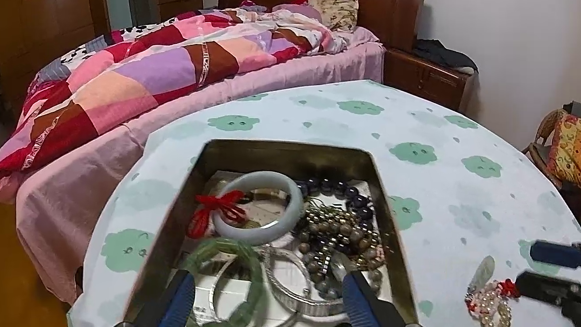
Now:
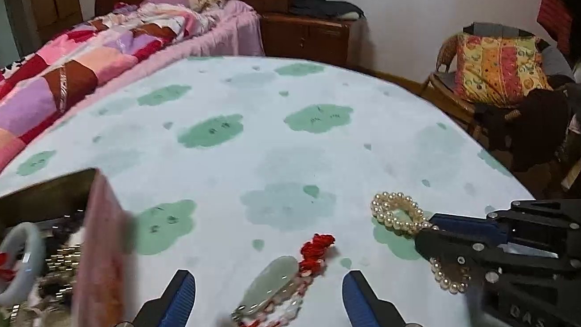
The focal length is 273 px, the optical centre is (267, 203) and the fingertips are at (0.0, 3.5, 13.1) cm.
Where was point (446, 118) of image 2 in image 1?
[555, 189]
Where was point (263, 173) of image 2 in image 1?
[457, 195]
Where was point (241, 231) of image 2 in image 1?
[453, 230]
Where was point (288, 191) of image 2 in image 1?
[474, 212]
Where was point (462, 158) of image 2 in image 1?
[563, 220]
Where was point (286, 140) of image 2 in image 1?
[466, 177]
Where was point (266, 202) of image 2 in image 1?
[463, 215]
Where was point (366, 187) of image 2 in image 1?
[515, 223]
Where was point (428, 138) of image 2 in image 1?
[546, 201]
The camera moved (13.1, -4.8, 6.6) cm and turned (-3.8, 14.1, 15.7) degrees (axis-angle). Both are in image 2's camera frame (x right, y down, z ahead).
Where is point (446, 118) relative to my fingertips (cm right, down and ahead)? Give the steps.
Same point in image 1: (555, 189)
Lens distortion: too large to triangulate
Depth ≈ 24.9 cm
Right of the camera ≈ 20.2 cm
Down from the camera ≈ -9.6 cm
Offset = (right, down, depth) − fingertips = (20.2, -9.6, 24.9) − (0.0, 3.5, 13.1) = (20.2, -13.1, 11.8) cm
If I closed now, would that point be between the fingertips? no
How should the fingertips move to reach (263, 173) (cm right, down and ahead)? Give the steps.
Same point in image 1: (457, 195)
Lens distortion: too large to triangulate
Depth ≈ 21.3 cm
Right of the camera = (x − centre x) × depth / focal length = (263 − 267) × 21.3 / 273 = -0.3 cm
Down from the camera = (y − centre y) × depth / focal length = (173 − 203) × 21.3 / 273 = -2.3 cm
Offset = (right, down, depth) − fingertips = (-0.3, -2.3, 21.3) − (0.0, 3.5, 13.1) = (-0.3, -5.8, 8.2) cm
If I closed now, would that point be between the fingertips? no
